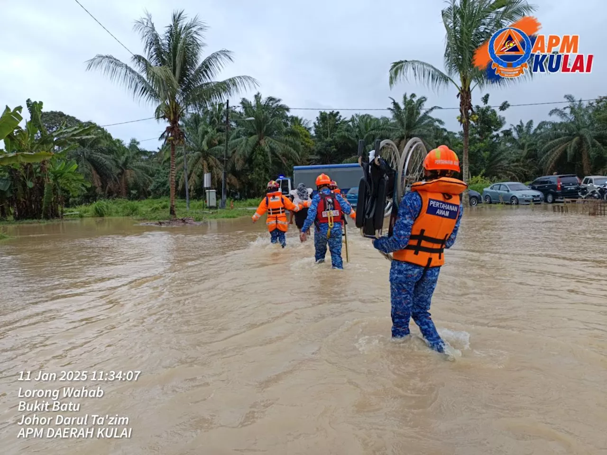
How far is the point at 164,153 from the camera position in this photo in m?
41.1

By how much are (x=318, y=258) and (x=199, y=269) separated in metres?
2.26

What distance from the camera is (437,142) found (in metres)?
40.3

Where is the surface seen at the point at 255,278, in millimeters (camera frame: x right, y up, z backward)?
(-782, -844, -7691)

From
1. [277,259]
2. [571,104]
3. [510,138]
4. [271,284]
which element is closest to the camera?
[271,284]

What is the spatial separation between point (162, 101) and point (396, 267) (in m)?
18.2

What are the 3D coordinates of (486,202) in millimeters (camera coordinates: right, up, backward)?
(10450, 1450, -26797)

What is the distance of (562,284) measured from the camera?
677 centimetres

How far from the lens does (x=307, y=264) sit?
856 cm

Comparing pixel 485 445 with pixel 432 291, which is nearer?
pixel 485 445

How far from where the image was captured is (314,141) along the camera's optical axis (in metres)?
45.2

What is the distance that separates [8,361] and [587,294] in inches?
261

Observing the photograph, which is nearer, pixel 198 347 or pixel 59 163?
pixel 198 347

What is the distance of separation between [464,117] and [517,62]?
337 cm

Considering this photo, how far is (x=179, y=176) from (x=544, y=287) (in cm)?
3658

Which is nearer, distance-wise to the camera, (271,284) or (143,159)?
(271,284)

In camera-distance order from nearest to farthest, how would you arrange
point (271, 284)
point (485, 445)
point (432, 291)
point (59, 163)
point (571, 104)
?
point (485, 445)
point (432, 291)
point (271, 284)
point (59, 163)
point (571, 104)

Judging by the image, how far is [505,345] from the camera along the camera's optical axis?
4332 mm

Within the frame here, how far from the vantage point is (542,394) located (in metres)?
3.37

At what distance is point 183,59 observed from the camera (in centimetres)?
2039

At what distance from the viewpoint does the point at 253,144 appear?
3738cm

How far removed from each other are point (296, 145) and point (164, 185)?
45.8 ft

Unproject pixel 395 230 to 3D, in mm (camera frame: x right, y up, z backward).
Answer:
(758, -21, -3852)
